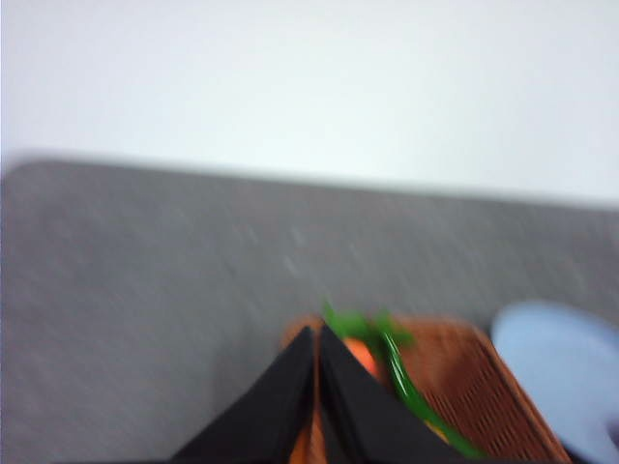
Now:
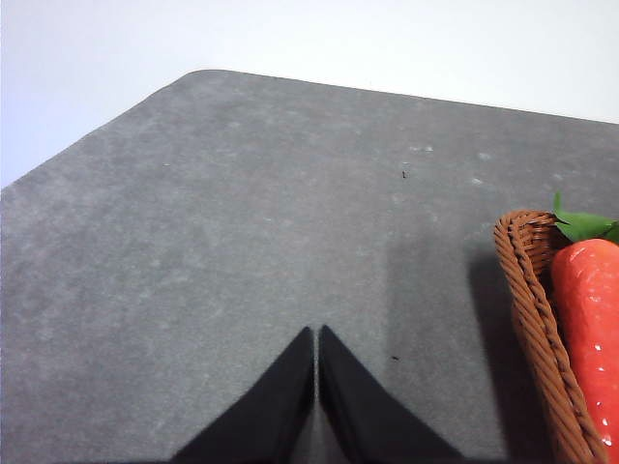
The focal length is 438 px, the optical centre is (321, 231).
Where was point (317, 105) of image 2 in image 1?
[149, 196]
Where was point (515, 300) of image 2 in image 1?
hidden
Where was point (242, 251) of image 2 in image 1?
[80, 382]
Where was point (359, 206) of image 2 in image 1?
[189, 309]
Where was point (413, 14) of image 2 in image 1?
[229, 110]
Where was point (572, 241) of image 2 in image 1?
hidden
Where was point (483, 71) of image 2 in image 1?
[294, 152]
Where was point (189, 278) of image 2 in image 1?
[30, 423]
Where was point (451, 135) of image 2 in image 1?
[271, 217]
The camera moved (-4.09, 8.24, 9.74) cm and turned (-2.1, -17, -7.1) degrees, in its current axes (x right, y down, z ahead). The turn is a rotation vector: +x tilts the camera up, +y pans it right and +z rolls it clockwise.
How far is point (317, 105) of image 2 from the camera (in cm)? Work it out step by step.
In image 1: (149, 196)
Lens distortion: small
Without the rotation = (149, 196) rotated by (2.1, 17, 7.1) degrees = (292, 171)
Parallax in y = 171 − 105 = 66 px
Pixels from centre = 171 − 231 = -60 px
Depth = (focal length × move down − pixels from centre × move ahead) / parallax = (438 × 8.24 − (-60) × 9.74) / 66 = (3609.12 − (-584.4)) / 66 = 4193.52 / 66 = 63.5 cm
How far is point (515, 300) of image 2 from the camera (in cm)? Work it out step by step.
In image 1: hidden, so can't triangulate
Estimated depth ≈ 23.3 cm
